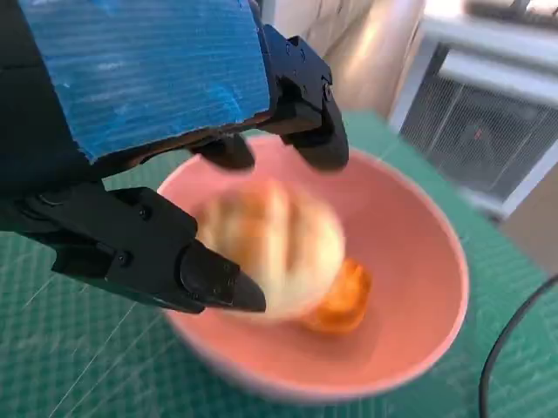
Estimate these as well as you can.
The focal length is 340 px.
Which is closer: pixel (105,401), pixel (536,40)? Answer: Pixel (105,401)
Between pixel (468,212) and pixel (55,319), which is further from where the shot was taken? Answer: Pixel (468,212)
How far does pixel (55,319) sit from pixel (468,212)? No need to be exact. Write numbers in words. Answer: Forty-two centimetres
